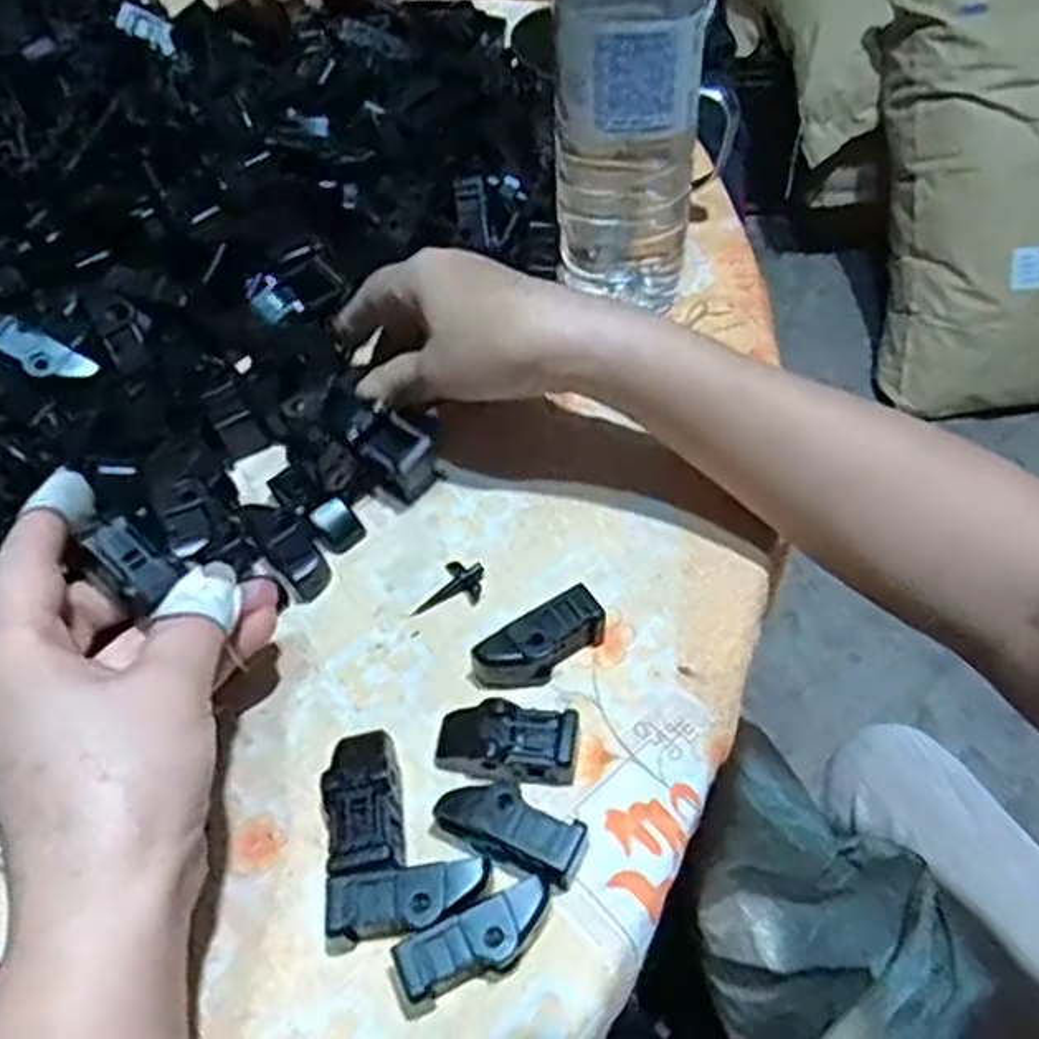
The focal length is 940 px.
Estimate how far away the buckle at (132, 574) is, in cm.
29.3
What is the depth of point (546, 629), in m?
0.341
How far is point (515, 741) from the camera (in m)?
0.320
